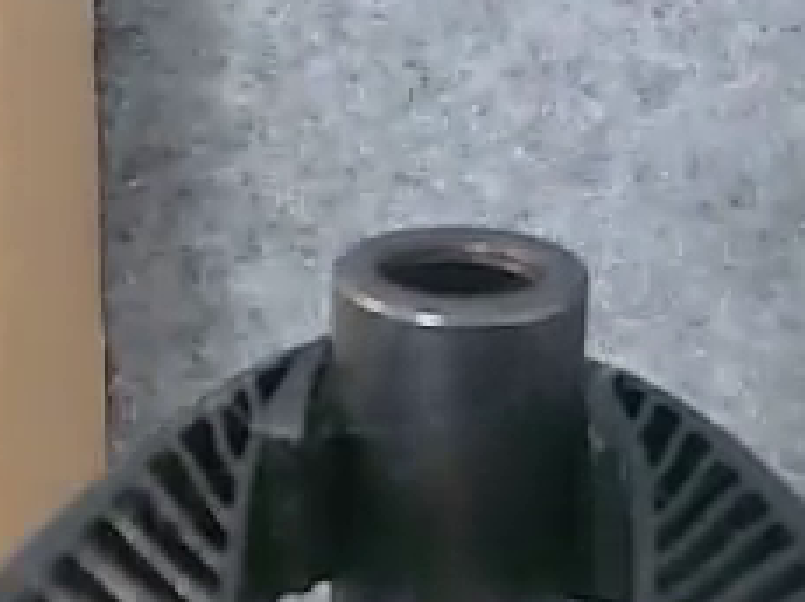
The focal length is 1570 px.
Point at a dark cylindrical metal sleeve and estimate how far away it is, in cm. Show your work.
Location: (453, 379)
Edges: (348, 491), (575, 491)
Apparent span = 575 − 348 = 227 px
Actual span ≈ 1.6 cm
Depth = focal length × actual span ÷ apparent span = 1570 × 1.6 ÷ 227 = 11.1 cm
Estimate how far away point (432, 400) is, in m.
0.11
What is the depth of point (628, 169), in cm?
23.0
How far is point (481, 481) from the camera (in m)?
0.11
